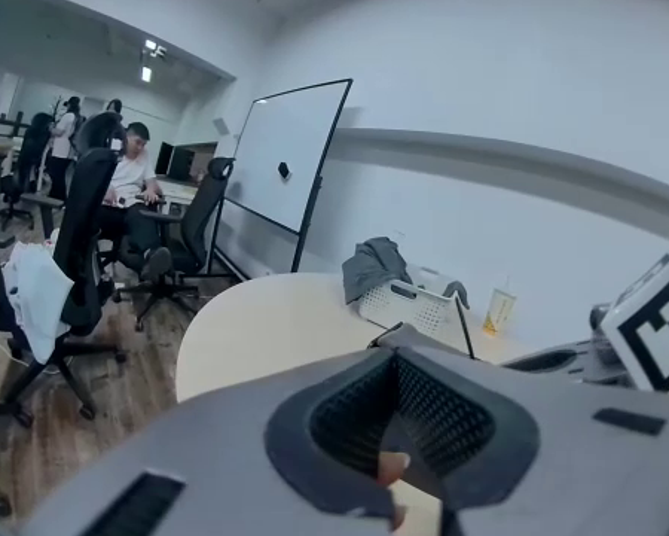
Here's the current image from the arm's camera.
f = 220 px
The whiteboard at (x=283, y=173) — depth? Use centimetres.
123.8 cm.
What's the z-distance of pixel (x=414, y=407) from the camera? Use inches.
3.6 in.
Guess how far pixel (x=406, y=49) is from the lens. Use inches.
33.7 in.
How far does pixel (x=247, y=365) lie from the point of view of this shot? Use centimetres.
37.3 cm.
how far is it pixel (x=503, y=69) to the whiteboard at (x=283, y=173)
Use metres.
1.247 m.
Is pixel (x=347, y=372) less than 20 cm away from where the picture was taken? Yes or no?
Yes.
